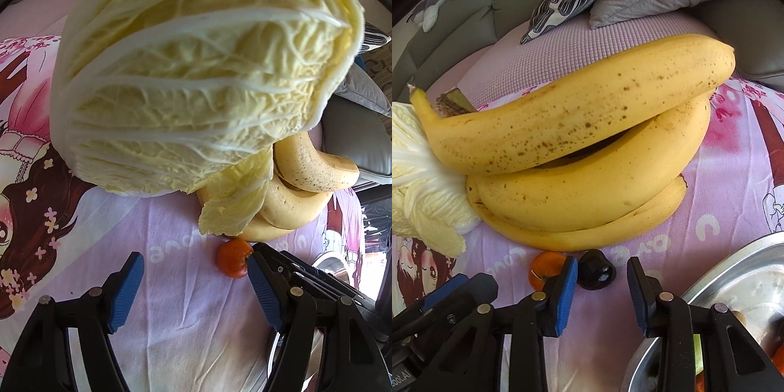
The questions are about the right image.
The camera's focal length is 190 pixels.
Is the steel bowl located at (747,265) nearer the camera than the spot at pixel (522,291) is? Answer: yes
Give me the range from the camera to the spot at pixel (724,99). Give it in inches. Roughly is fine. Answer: The spot at pixel (724,99) is at a depth of 6 in.
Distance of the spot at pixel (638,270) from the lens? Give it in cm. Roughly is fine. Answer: Looking through the camera, the spot at pixel (638,270) is about 10 cm away.
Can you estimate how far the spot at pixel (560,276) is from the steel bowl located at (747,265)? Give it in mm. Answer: The estimated distance from the spot at pixel (560,276) to the steel bowl located at (747,265) is 128 mm.
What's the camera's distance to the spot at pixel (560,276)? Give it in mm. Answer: The distance between the lens and the spot at pixel (560,276) is 93 mm.
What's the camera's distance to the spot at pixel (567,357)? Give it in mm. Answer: The spot at pixel (567,357) sits 116 mm from the camera.
